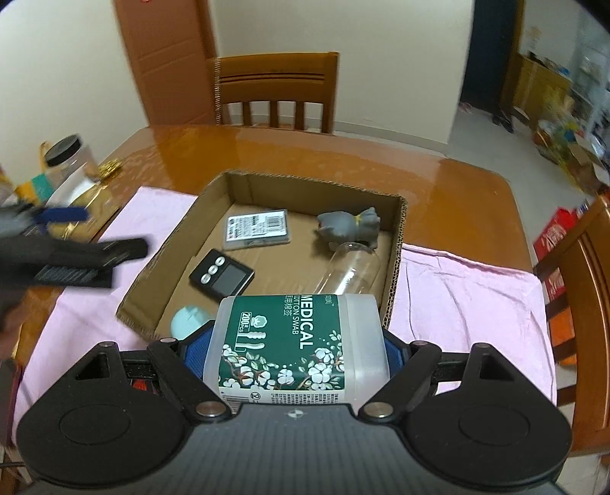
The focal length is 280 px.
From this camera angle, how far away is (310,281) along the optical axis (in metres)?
0.33

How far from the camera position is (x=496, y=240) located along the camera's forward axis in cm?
36.6

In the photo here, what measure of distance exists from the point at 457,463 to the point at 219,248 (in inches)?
14.17

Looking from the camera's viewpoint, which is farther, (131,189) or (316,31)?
(316,31)

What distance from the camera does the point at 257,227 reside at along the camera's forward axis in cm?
36.9

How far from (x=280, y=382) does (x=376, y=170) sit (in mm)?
455

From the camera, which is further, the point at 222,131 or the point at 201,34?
the point at 201,34

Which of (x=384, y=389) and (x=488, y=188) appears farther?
(x=488, y=188)

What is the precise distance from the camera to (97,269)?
0.462 ft

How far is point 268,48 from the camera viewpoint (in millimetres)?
1603

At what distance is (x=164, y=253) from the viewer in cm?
30.1

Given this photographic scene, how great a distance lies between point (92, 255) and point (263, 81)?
75.1 centimetres

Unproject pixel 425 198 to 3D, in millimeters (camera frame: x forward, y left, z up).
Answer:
(424, -211, 103)

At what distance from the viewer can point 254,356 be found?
0.332ft

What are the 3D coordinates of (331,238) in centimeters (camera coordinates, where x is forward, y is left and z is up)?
(32.5, -4.0, 2.6)

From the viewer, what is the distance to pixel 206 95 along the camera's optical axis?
182.9 centimetres

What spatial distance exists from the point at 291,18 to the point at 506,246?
6.300 ft

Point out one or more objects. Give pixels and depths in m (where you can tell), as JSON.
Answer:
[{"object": "grey toy animal", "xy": [351, 227], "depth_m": 0.322}, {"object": "green label", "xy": [289, 343], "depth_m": 0.104}, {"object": "shallow cardboard box", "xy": [213, 198], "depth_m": 0.370}, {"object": "pink cloth", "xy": [458, 289], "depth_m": 0.317}, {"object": "black-lidded clear jar", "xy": [70, 160]}, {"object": "black digital timer", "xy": [220, 276], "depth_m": 0.323}]
